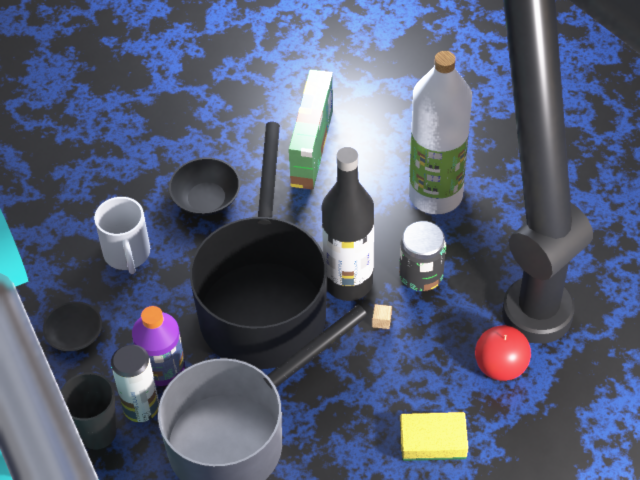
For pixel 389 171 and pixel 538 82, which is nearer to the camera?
pixel 538 82

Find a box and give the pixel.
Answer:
(311,129)

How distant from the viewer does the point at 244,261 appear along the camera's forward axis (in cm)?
221.1

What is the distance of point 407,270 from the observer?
2155 mm

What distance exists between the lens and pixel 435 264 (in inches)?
84.05

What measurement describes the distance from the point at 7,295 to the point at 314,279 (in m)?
0.75

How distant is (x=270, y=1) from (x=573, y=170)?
646 mm

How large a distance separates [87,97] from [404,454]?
87.5 centimetres

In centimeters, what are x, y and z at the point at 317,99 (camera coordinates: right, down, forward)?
(-0.4, -22.7, 230.4)

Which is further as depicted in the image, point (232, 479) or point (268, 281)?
point (268, 281)

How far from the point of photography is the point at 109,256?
7.241ft

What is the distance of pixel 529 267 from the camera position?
2.00 metres

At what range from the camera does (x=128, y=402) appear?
2.02 metres

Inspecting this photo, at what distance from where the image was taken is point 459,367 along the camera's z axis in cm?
210.6

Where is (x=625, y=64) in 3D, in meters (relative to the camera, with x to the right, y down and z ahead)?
(0.529, -0.304, 2.464)

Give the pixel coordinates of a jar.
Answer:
[422,256]

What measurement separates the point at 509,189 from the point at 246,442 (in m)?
0.62

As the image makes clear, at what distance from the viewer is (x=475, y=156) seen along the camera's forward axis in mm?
2348

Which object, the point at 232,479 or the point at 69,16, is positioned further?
the point at 69,16
